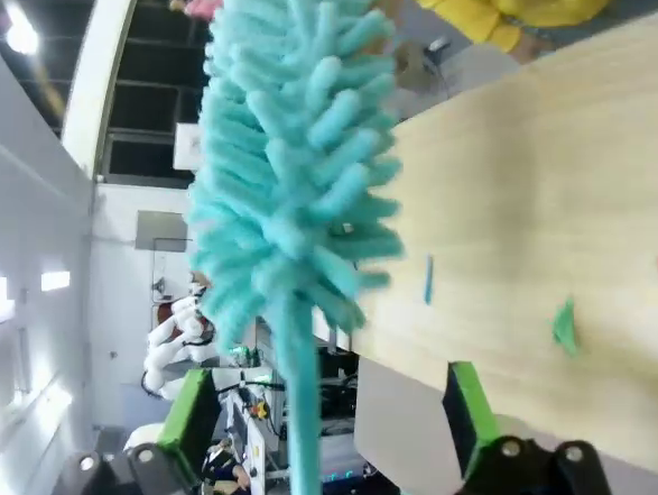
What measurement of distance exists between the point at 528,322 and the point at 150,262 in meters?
6.309

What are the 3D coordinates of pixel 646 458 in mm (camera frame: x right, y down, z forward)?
(347, 225, 296)

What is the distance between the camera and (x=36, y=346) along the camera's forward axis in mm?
3140

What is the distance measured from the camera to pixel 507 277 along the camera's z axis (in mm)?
431

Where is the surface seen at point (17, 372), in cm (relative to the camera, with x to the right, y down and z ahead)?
(-258.7, 101.0, 253.2)

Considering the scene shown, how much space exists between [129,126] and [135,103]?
35.9 centimetres

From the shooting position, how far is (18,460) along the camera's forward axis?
7.251 ft

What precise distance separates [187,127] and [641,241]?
16.443 feet

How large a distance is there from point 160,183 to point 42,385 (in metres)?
3.651

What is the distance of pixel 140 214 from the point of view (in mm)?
5868

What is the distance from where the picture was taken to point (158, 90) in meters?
5.527

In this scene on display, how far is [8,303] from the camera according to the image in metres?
2.493

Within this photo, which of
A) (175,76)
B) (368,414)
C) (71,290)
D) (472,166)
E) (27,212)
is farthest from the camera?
(175,76)

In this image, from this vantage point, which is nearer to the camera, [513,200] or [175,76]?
[513,200]

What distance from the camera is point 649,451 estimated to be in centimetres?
29.2

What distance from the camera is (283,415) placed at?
7.400 ft

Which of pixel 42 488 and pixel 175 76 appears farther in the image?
pixel 175 76
